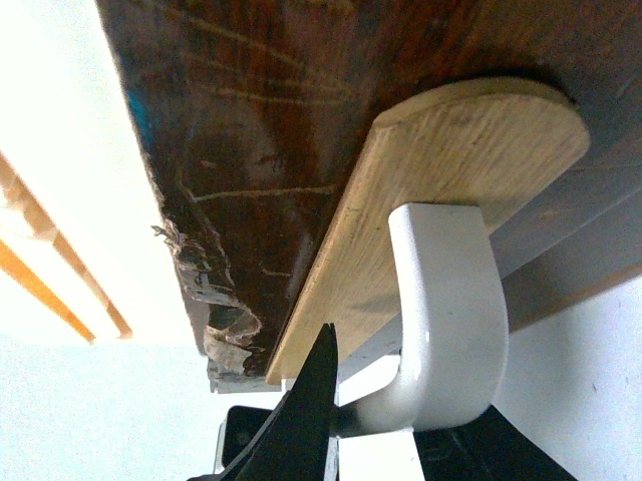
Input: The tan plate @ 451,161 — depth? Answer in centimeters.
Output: I'd say 5.3 centimeters.
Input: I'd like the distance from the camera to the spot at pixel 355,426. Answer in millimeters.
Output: About 78 millimeters.
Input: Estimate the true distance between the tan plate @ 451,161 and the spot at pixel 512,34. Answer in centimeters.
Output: Around 1.6 centimeters, point to point.
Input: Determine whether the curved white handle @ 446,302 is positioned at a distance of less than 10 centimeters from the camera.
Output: Yes.
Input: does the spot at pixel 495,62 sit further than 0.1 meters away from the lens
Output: No.
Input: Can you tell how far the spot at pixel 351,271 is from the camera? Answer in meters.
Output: 0.081 meters.
